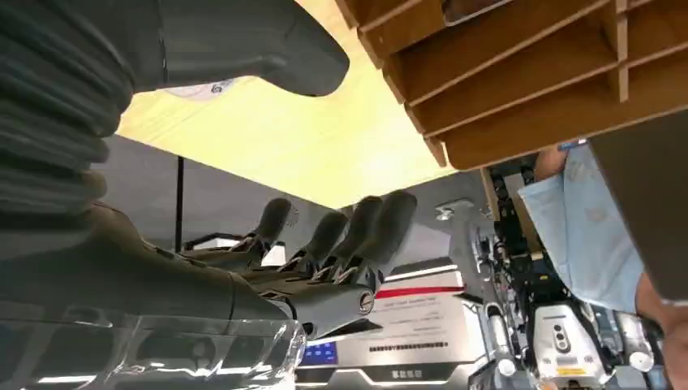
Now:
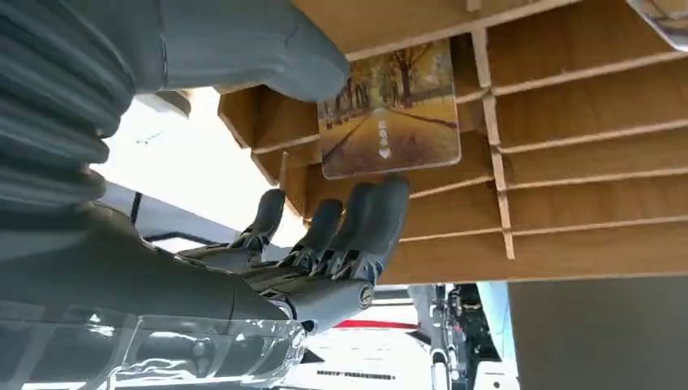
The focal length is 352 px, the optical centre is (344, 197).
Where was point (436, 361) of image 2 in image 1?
[491, 314]
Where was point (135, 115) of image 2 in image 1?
hidden
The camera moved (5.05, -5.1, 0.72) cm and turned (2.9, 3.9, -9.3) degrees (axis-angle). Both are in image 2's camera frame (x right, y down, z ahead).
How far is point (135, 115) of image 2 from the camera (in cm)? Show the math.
Same point in image 1: hidden, so can't triangulate
Depth by eye ~ 24.9 cm
